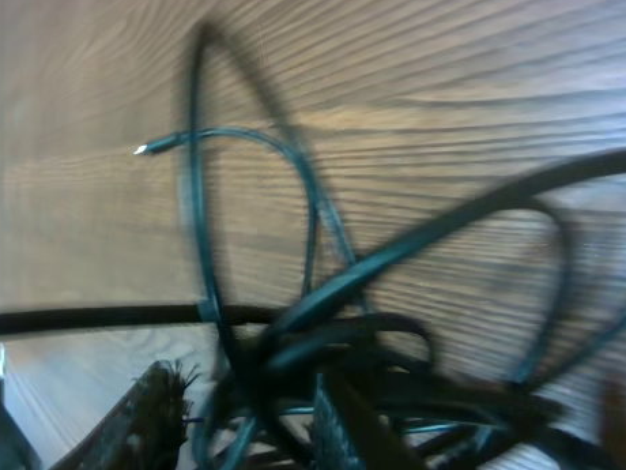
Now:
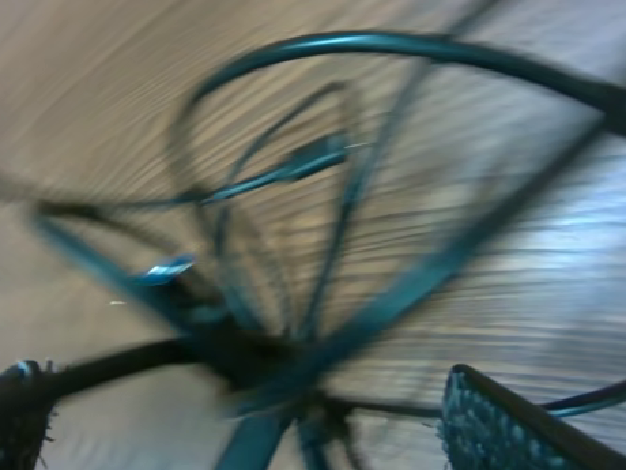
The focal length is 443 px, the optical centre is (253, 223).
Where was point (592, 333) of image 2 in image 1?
out of view
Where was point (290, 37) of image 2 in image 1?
out of view
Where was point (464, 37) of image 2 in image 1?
out of view
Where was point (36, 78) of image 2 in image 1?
out of view
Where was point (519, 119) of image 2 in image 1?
out of view
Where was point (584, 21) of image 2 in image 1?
out of view
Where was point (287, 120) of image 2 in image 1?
out of view
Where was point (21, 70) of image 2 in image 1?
out of view
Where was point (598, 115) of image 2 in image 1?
out of view
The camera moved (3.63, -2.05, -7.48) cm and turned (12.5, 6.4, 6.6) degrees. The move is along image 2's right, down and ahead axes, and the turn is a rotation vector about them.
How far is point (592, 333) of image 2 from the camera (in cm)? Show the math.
Same point in image 1: out of view, so can't triangulate
Depth ~ 17.6 cm
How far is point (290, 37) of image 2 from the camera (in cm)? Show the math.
Same point in image 1: out of view, so can't triangulate
Depth ~ 29.1 cm
